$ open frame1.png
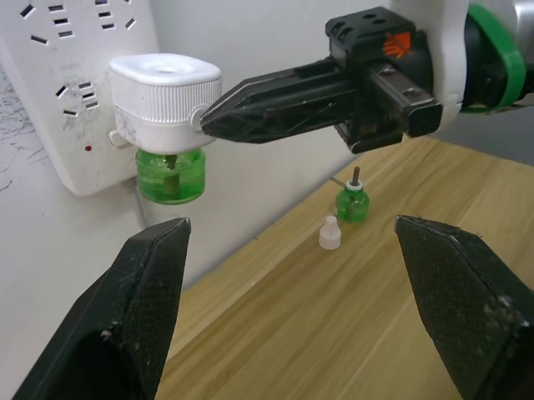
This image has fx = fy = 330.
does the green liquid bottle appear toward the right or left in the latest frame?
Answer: left
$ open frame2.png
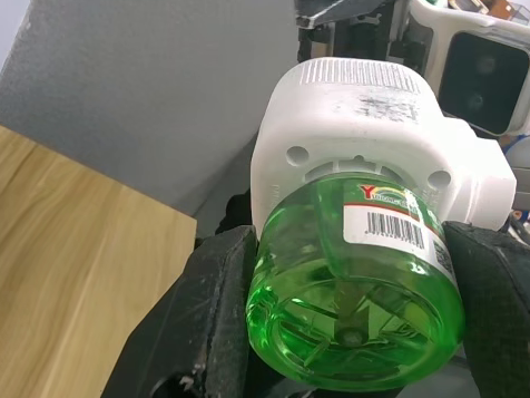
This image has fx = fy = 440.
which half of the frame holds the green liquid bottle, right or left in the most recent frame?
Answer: right
